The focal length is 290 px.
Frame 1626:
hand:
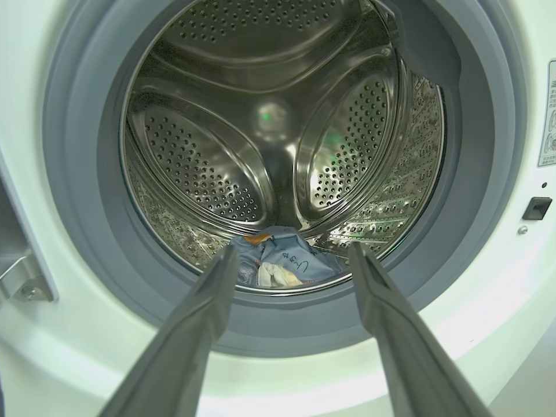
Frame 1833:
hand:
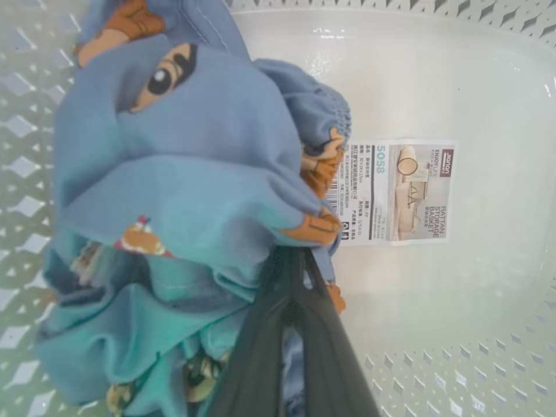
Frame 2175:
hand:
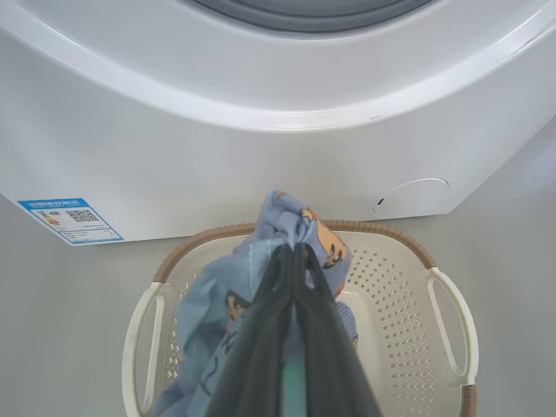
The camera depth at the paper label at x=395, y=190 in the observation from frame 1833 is 6 inches.
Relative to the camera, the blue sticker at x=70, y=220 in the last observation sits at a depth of 13 inches.
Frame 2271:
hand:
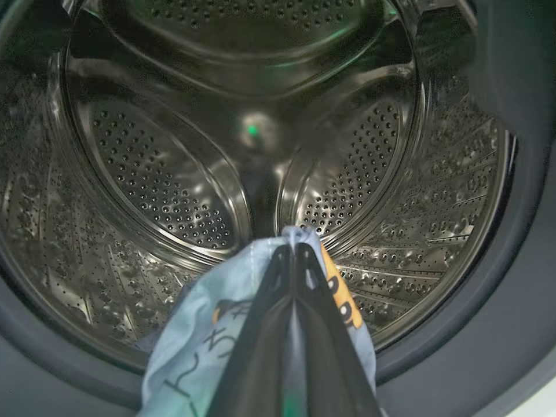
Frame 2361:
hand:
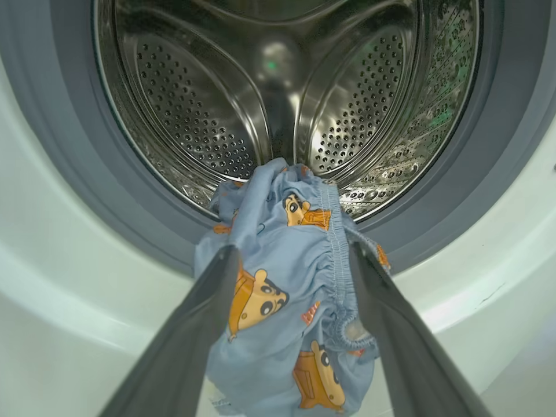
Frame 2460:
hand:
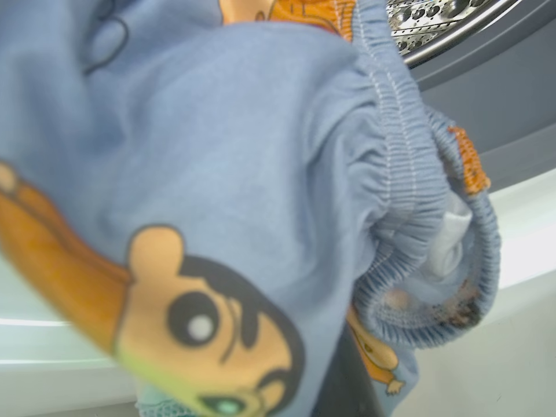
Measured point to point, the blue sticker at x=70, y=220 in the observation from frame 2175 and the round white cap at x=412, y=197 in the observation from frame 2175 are 17 inches apart.
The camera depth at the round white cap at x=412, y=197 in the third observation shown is 16 inches.
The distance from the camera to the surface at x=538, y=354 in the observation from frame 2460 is 16 inches.
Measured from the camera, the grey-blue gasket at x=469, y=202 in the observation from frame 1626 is 9 inches away.
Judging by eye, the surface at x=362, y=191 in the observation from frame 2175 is 15 inches from the camera.
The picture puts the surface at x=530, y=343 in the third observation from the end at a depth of 6 inches.
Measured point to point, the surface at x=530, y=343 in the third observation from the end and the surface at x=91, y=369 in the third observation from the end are 10 inches apart.
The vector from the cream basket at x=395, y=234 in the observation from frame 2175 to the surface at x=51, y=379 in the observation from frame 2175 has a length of 17 inches.
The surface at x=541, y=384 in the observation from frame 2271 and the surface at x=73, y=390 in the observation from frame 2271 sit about 10 inches from each other.
